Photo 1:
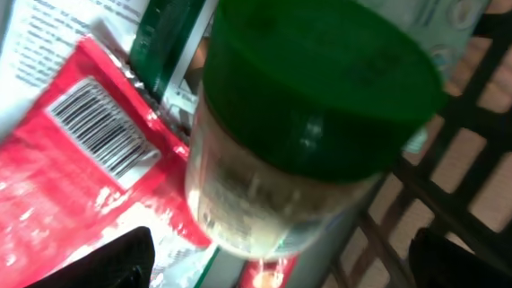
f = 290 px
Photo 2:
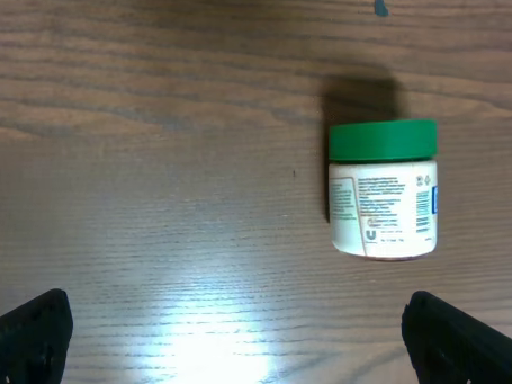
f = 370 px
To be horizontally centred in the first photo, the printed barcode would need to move right.
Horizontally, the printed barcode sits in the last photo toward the right.
